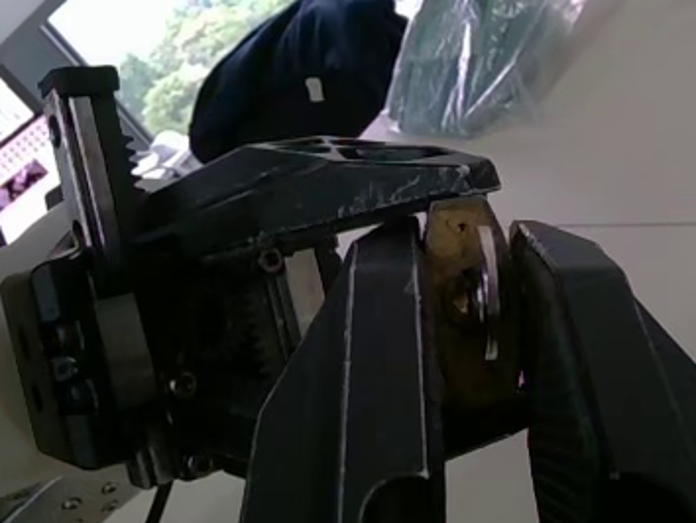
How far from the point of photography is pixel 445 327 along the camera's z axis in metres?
0.089

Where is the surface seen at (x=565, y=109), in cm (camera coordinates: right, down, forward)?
(14.1, -9.9, 48.8)

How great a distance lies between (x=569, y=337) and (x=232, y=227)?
7.0 centimetres

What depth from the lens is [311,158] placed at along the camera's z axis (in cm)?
11.4

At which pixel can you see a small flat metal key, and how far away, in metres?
(488, 288), 0.089 metres

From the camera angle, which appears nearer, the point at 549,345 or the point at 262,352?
the point at 549,345

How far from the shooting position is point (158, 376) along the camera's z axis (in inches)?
5.77

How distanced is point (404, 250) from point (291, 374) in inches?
0.88

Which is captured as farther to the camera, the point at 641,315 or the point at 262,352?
the point at 262,352

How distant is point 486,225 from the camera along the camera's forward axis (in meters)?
0.094

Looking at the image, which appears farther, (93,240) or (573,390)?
(93,240)

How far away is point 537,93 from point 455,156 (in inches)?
17.80

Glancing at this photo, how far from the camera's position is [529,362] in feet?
0.278

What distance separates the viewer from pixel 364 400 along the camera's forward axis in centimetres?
6.6

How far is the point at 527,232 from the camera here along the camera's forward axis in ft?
0.301

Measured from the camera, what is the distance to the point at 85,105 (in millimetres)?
146

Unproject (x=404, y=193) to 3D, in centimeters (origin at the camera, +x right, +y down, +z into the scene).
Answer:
(0.7, -0.9, 9.9)
